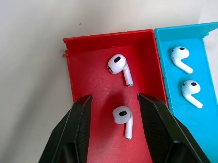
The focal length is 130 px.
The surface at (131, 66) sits 5.6 inches from the camera.
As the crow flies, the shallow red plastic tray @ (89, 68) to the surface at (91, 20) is 2.1 inches.
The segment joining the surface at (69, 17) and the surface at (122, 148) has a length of 5.8 inches.
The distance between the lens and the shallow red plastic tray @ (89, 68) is 5.3 inches.
